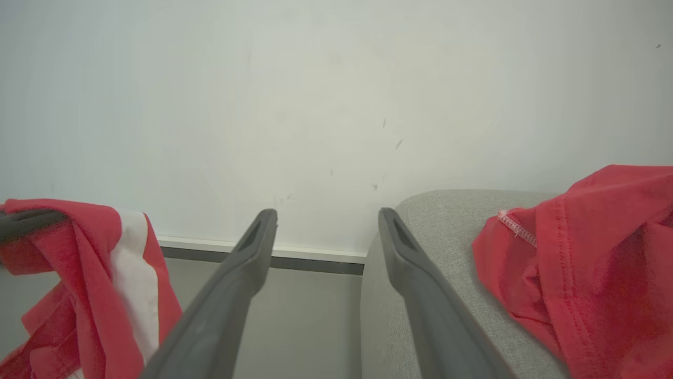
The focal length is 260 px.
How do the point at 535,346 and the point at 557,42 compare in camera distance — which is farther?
the point at 557,42

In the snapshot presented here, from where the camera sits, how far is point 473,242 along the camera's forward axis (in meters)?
0.240

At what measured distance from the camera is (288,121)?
1.490ft

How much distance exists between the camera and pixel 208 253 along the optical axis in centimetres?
63.8

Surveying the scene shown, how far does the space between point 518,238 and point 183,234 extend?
0.666 m

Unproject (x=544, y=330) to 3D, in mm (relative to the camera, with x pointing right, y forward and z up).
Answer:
(136, 157, -78)

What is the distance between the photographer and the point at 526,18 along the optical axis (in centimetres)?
34.8

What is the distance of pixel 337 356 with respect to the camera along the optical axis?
1.583 ft

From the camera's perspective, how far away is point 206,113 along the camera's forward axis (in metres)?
0.456

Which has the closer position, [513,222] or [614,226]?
[614,226]

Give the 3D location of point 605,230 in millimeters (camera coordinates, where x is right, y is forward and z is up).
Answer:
(163, 143, -12)

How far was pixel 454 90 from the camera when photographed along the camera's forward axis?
40.8 cm

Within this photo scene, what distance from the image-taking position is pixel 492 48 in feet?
1.223

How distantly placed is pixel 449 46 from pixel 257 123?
340 millimetres

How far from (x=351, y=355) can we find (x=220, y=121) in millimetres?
508

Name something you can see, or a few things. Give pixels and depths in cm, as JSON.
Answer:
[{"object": "garment", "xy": [579, 253], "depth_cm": 14.9}]

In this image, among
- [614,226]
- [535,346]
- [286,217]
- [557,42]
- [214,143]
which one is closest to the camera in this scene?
[614,226]

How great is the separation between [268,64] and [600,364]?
49.9 centimetres
